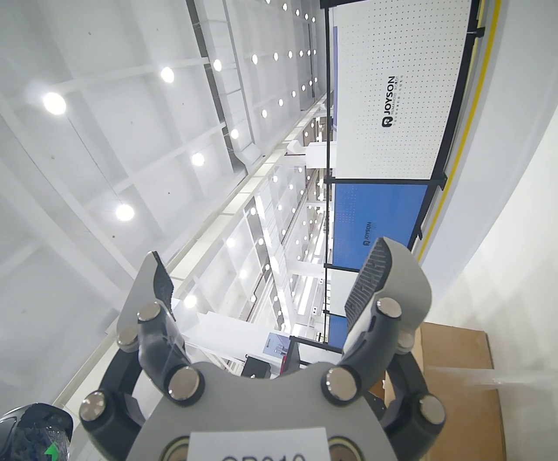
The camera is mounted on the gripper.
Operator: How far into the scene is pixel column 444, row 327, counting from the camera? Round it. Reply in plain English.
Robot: The distance from the camera to pixel column 444, row 327 is 34 centimetres.
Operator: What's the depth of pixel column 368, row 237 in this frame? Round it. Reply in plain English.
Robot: From the lens, pixel column 368, row 237 is about 284 centimetres away.
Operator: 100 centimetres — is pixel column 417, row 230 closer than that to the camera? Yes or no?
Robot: No.
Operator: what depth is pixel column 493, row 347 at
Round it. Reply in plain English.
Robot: Pixel column 493, row 347 lies at roughly 29 centimetres from the camera.
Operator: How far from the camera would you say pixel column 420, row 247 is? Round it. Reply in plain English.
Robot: Looking through the camera, pixel column 420, row 247 is about 261 centimetres away.
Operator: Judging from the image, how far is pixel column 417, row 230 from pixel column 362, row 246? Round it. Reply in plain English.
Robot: The distance of pixel column 417, row 230 from pixel column 362, row 246 is about 71 centimetres.
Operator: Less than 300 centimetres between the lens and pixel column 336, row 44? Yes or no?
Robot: Yes.
